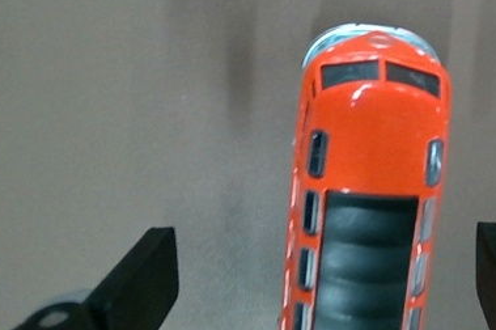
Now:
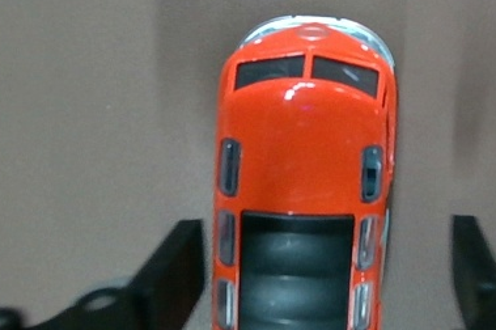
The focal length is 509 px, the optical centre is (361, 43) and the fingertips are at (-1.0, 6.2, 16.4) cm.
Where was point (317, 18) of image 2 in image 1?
[377, 26]
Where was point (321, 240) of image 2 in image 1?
[390, 215]
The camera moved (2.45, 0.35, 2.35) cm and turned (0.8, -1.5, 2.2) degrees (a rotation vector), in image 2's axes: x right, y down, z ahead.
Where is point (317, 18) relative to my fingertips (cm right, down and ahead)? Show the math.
In image 1: (377, 26)
Lens distortion: small
Without the rotation = (377, 26) rotated by (-0.8, 1.5, -2.2) degrees = (390, 32)
Parallax in x = 390 - 317 = 73 px
Pixels from centre = 390 - 361 = 29 px
Depth = (focal length * move right - pixels from centre * move ahead) / parallax = (509 * 2.45 - 29 * 2.35) / 73 = (1247.05 - 68.15) / 73 = 1178.9 / 73 = 16.1 cm
Right of the camera = (x - centre x) * depth / focal length = (317 - 361) * 16.1 / 509 = -1.4 cm
Down from the camera = (y - centre y) * depth / focal length = (18 - 43) * 16.1 / 509 = -0.8 cm
Offset = (right, down, depth) - fingertips = (-1.4, -0.8, 16.1) - (-1.0, 6.2, 16.4) = (-0.4, -7.0, -0.3) cm
Is that point where the fingertips would close? no
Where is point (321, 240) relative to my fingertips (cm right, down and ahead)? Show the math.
In image 1: (390, 215)
Lens distortion: small
Without the rotation = (390, 215) rotated by (-0.8, 1.5, -2.2) degrees = (410, 222)
Parallax in x = 410 - 321 = 89 px
Pixels from centre = 410 - 361 = 49 px
Depth = (focal length * move right - pixels from centre * move ahead) / parallax = (509 * 2.45 - 49 * 2.35) / 89 = (1247.05 - 115.15) / 89 = 1131.9 / 89 = 12.7 cm
Right of the camera = (x - centre x) * depth / focal length = (321 - 361) * 12.7 / 509 = -1.0 cm
Down from the camera = (y - centre y) * depth / focal length = (240 - 43) * 12.7 / 509 = 4.9 cm
Offset = (right, down, depth) - fingertips = (-1.0, 4.9, 12.7) - (-1.0, 6.2, 16.4) = (0.0, -1.3, -3.7) cm
Is that point where the fingertips would close? maybe
